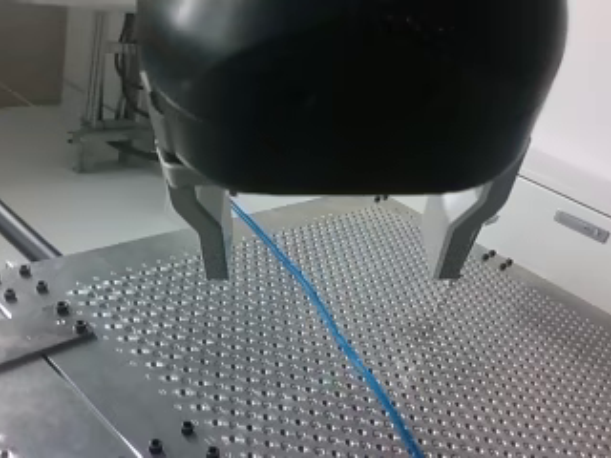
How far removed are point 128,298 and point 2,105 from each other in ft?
8.51

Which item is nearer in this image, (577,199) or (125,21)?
(577,199)

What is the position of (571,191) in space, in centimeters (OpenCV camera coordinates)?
(60.3, -8.4, 134.6)

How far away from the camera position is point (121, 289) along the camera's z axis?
1.893ft

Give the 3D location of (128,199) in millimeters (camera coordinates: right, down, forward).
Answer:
(-694, -116, 2264)

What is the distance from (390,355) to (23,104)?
2.74m

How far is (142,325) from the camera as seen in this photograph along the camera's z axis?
21.12 inches

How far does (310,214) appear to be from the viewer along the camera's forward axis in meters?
0.89

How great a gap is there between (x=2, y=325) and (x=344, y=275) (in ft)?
1.33

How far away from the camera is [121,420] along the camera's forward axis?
43.0 cm

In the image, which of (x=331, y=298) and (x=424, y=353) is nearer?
(x=424, y=353)

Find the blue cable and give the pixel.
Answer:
(333, 331)

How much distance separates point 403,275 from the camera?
793 millimetres

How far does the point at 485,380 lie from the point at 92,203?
1.84 m

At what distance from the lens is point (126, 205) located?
2214mm

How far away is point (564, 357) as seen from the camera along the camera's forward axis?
0.72 m

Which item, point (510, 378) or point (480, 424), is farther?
point (510, 378)

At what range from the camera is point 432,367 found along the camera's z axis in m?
0.62
